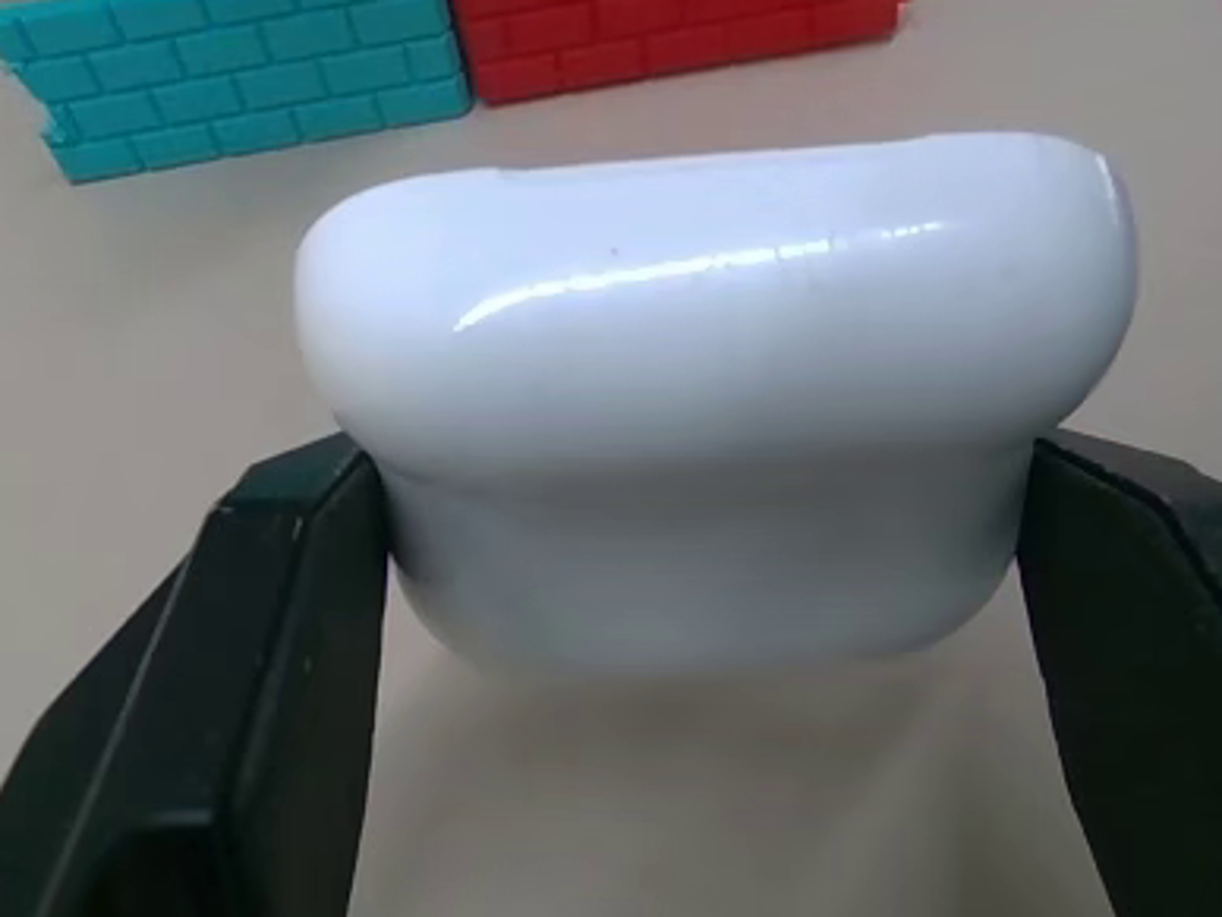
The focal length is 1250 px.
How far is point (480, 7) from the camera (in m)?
0.191
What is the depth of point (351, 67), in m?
0.195
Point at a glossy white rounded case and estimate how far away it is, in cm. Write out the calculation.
Position in the image: (694, 414)
Opposite edges: (357, 438), (1095, 383)
Apparent span = √((1095 - 357)² + (438 - 383)²) = 740 px
Real span ≈ 4.8 cm
Distance = focal length · real span / apparent span = 1250 · 4.8 / 740 = 8.1 cm
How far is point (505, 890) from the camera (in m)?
0.117
